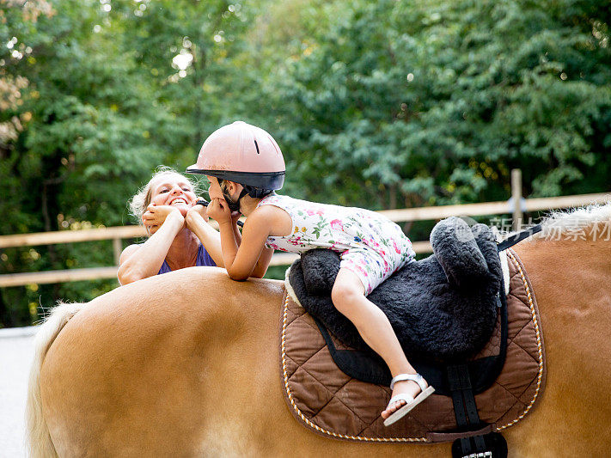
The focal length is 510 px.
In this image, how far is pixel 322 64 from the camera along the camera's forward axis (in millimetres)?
9963

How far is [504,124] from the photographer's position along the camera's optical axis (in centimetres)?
897

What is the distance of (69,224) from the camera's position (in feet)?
33.7

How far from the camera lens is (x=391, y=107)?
9940 mm

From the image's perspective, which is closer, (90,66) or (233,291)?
(233,291)

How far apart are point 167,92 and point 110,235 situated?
4204 mm

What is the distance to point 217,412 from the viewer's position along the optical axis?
1.48m

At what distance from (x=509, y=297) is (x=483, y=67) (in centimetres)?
841

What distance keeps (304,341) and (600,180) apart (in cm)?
955

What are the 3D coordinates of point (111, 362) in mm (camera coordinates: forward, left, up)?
(1479, 569, -390)

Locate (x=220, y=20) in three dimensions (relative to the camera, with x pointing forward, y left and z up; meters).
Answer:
(10.57, 1.78, 4.36)

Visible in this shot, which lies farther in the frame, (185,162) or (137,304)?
(185,162)

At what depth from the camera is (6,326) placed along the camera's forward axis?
10012 mm

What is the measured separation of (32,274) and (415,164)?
7.02 m

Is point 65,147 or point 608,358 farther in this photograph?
point 65,147

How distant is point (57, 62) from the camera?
868 centimetres

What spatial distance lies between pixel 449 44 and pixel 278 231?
8.84 metres

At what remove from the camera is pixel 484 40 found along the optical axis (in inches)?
362

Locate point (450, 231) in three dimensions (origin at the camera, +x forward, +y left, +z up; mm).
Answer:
(1621, -464, -8)

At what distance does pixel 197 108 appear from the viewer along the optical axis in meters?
10.3

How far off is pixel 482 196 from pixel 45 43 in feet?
27.8
